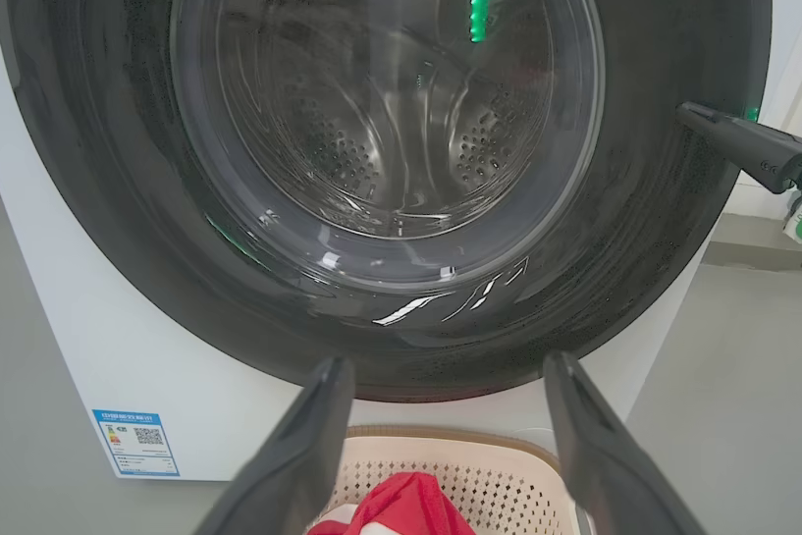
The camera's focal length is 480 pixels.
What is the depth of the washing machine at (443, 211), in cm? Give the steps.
Actual size ≈ 55.7 cm
Endpoints: (7, 211), (720, 211)
Apparent size = 720 - 7 = 713 px
Distance = focal length × actual size / apparent size = 480 × 55.7 / 713 = 37.5 cm
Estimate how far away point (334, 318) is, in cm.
42.3
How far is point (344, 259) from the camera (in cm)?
43.9
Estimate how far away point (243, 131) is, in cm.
38.2
